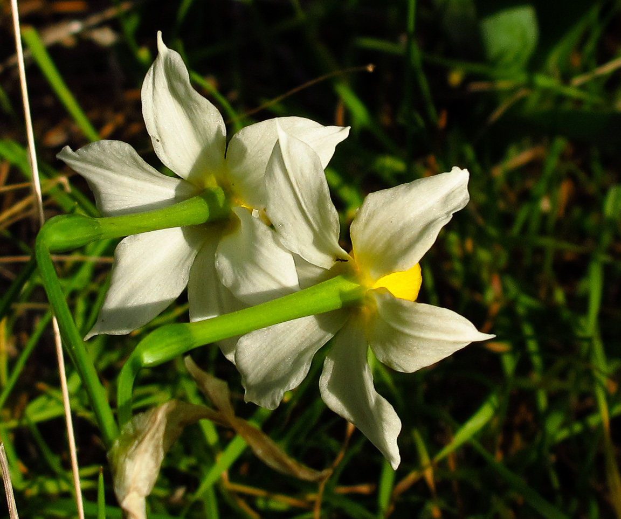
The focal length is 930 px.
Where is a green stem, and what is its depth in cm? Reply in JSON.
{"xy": [231, 327], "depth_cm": 10.1}
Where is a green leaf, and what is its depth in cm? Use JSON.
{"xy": [510, 37], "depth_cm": 17.8}
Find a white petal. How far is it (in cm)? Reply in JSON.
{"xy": [181, 120], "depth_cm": 11.8}
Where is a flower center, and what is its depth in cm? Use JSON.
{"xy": [401, 283], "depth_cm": 11.6}
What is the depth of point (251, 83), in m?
0.216
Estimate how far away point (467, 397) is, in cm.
17.2
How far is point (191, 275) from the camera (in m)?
0.122
